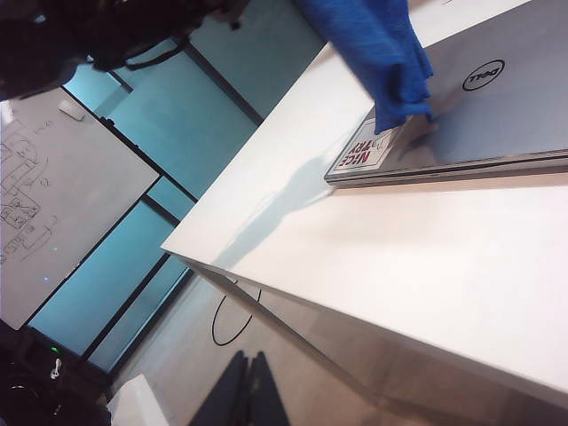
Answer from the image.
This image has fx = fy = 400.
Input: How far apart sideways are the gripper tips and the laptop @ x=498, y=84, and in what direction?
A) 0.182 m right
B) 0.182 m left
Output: A
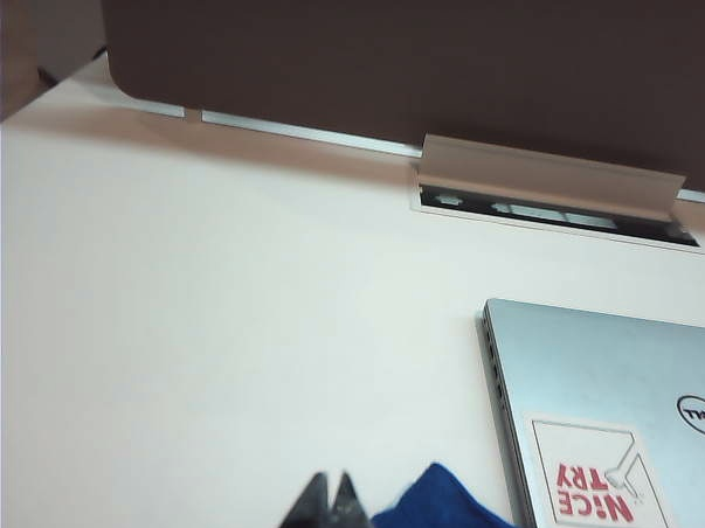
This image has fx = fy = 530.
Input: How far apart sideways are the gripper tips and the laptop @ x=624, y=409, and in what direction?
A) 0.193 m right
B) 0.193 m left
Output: A
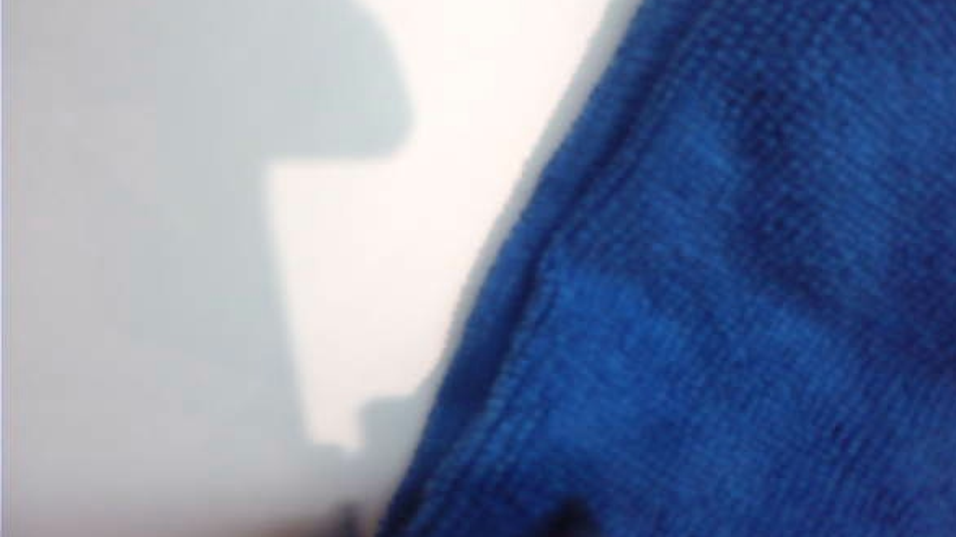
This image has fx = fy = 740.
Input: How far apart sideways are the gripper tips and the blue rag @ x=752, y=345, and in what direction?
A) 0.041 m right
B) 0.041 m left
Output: A
